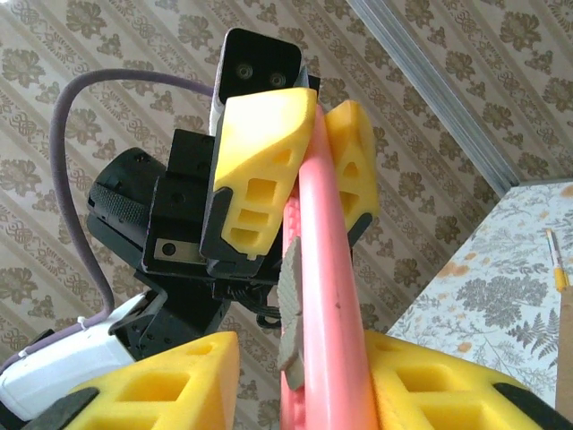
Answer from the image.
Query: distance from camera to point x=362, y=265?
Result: ~0.775m
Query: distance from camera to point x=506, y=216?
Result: ~0.719m
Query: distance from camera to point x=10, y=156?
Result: ~0.622m
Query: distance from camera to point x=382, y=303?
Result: ~0.788m
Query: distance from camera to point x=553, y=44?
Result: ~0.546m
